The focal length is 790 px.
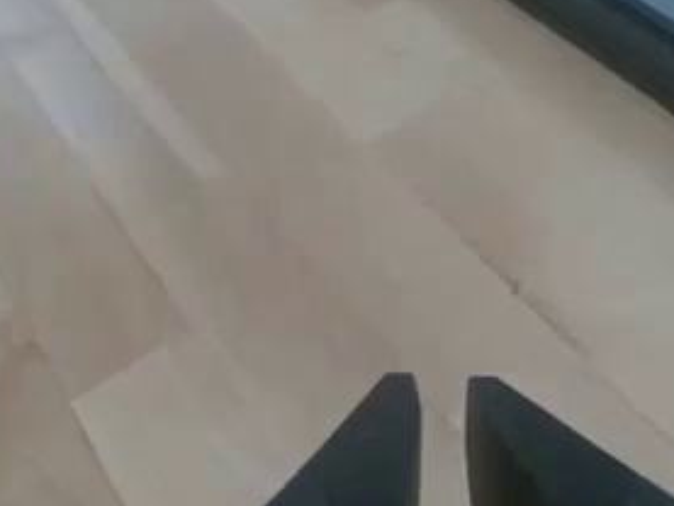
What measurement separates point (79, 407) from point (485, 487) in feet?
0.628

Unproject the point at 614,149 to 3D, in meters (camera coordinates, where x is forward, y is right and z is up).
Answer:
(0.297, 0.104, 0.038)

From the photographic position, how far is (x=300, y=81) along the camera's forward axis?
34.2 centimetres

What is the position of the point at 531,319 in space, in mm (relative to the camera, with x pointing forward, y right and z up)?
(254, 63, -22)

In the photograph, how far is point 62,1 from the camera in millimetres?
398

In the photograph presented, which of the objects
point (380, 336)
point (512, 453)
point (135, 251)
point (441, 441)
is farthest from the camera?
point (135, 251)

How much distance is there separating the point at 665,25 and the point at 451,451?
0.639 ft

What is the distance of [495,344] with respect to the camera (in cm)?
25.1

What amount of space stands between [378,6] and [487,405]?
30.1 centimetres

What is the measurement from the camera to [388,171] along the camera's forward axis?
304 mm

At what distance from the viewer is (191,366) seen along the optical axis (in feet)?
0.852

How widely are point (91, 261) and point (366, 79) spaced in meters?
0.134

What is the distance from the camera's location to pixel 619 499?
71mm

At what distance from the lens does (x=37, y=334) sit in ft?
0.903

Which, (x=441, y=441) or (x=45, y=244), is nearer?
(x=441, y=441)

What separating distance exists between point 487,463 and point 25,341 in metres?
0.221

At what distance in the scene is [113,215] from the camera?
306 millimetres

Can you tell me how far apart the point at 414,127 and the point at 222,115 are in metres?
0.080

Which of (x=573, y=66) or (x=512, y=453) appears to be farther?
(x=573, y=66)

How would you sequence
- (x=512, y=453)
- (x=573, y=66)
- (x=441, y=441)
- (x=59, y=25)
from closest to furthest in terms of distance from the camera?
(x=512, y=453) → (x=441, y=441) → (x=573, y=66) → (x=59, y=25)

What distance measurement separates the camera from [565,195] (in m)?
0.286

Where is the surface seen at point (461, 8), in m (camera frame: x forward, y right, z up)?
(0.360, 0.056, 0.109)

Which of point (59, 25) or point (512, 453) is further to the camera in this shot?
point (59, 25)
